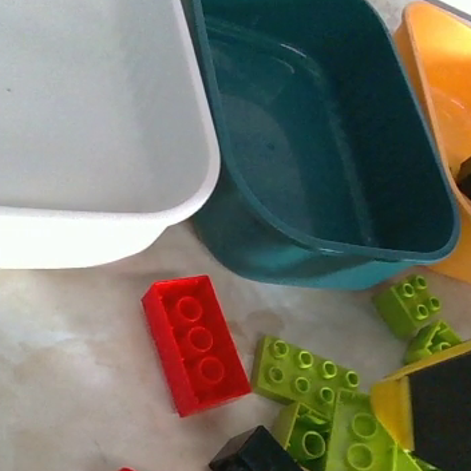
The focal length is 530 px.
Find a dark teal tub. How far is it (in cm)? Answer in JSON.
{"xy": [333, 197], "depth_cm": 37.5}
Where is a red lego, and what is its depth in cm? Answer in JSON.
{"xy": [205, 375], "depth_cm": 25.0}
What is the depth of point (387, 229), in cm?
36.1
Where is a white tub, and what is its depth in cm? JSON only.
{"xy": [3, 123], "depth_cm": 27.7}
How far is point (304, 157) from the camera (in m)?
0.379
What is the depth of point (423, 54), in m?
0.473
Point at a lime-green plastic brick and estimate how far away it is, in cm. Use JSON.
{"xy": [360, 454], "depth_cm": 24.6}
